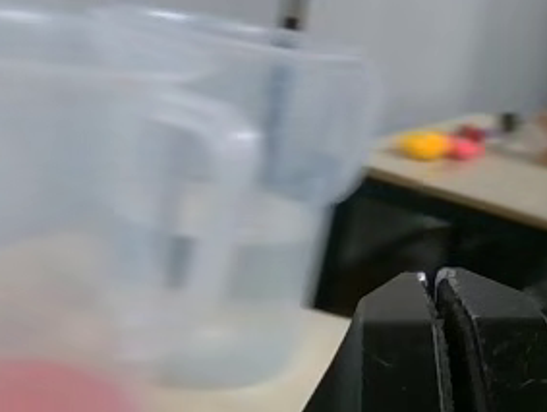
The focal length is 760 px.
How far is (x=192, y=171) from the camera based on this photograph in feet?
1.123

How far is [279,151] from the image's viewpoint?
21.76 inches

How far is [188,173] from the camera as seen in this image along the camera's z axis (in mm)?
344

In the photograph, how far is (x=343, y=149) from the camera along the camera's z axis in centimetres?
61.6

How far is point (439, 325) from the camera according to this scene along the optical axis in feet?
0.241

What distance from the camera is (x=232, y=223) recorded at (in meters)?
0.350

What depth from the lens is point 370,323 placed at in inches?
2.86
